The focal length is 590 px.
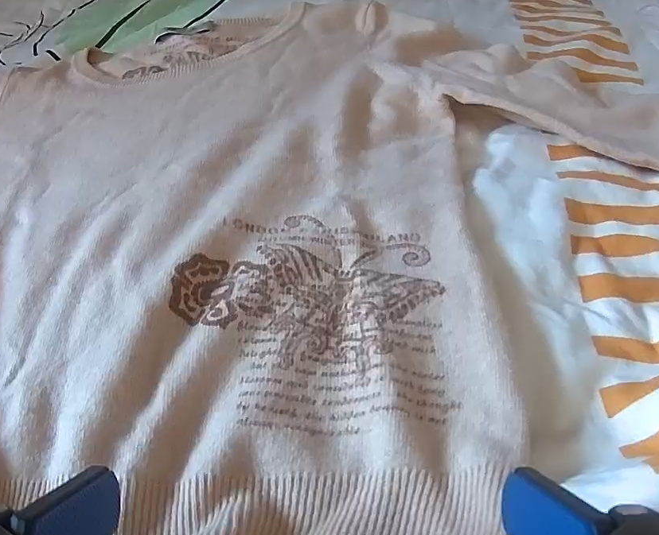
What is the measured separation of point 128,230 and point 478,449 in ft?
0.651

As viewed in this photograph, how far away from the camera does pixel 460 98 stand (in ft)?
1.158

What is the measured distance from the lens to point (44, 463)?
197mm

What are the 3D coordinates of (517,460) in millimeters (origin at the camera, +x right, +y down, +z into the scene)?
(66, 65, 190)

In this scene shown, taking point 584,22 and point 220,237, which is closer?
point 220,237

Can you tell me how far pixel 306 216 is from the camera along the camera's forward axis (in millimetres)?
295

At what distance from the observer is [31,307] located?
0.257 metres

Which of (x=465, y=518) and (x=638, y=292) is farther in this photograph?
(x=638, y=292)

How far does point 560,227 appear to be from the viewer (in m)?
0.286

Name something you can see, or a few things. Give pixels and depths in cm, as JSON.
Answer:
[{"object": "flat-spread sweater", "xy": [182, 261], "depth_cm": 26.9}]

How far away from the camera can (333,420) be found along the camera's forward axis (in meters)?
0.213

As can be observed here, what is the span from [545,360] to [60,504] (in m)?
0.195

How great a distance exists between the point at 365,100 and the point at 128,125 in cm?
15.6

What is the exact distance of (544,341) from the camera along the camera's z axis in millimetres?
239

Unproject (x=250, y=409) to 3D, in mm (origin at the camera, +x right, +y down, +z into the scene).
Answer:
(-29, 52, 214)

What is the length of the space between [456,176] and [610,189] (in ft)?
0.292

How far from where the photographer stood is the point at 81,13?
23.48 inches
